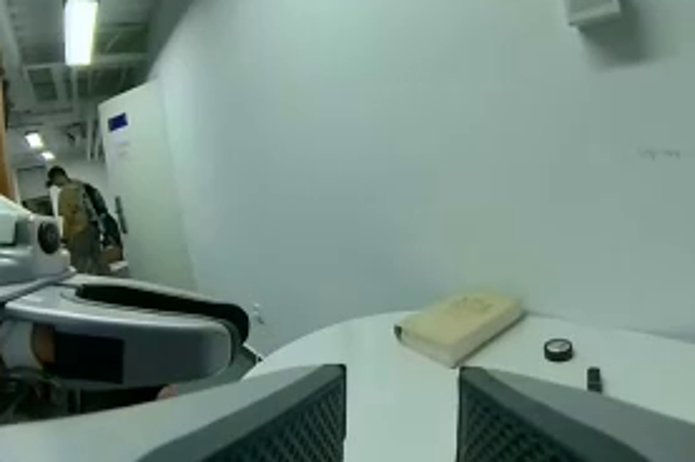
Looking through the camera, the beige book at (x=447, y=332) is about 65.4 cm away.
